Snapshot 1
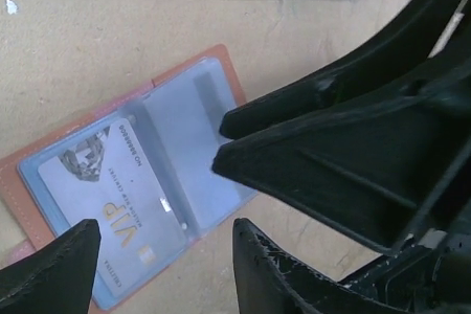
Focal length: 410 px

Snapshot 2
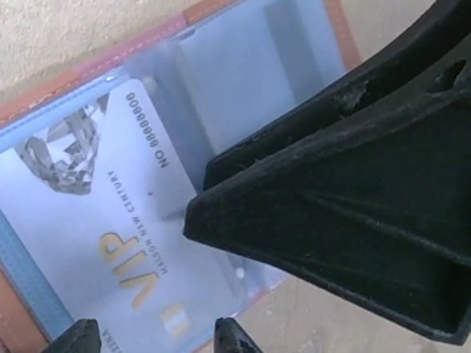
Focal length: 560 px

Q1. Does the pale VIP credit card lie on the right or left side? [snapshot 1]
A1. Left

